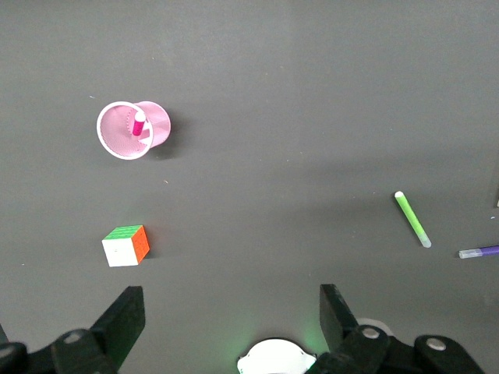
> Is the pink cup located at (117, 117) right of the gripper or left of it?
left
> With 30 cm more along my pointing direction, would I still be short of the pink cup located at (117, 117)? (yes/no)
yes
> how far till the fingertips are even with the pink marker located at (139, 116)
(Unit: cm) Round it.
30 cm
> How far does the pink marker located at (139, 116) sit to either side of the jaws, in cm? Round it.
left by 16 cm
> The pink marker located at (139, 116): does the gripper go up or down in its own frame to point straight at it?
up
